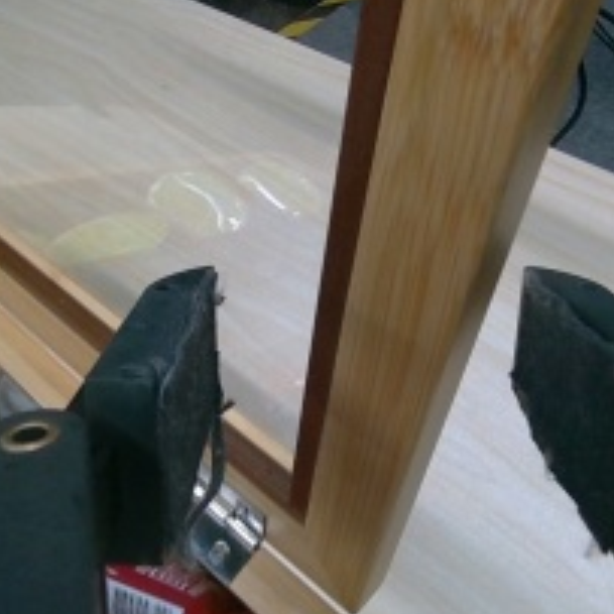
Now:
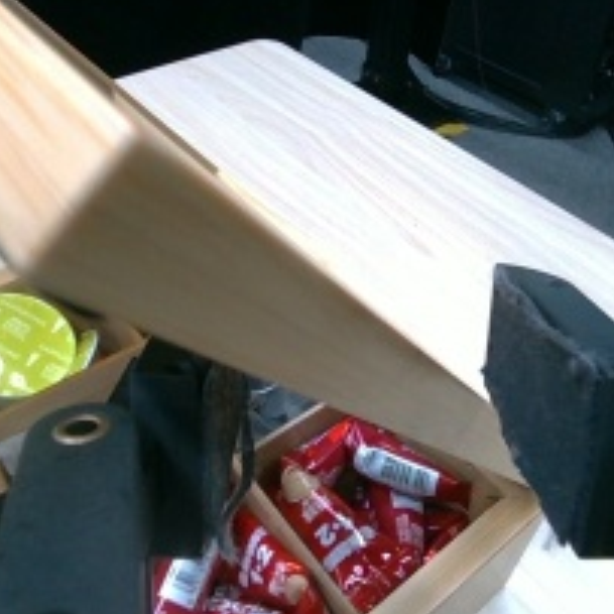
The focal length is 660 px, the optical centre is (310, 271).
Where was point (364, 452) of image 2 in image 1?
hidden
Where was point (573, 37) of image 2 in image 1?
out of view
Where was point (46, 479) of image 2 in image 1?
on the gripper
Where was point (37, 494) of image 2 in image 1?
on the gripper
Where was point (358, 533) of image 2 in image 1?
out of view
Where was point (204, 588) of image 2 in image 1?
out of view
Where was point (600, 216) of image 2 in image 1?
hidden
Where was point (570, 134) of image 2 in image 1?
out of view
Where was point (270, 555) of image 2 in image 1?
out of view
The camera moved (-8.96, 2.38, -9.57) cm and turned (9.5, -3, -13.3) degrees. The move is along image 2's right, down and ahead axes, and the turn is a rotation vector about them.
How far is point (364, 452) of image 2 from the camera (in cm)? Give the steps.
In image 1: hidden, so can't triangulate
Estimated depth ≈ 25.1 cm
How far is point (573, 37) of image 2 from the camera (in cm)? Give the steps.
In image 1: out of view, so can't triangulate
Estimated depth ≈ 157.4 cm
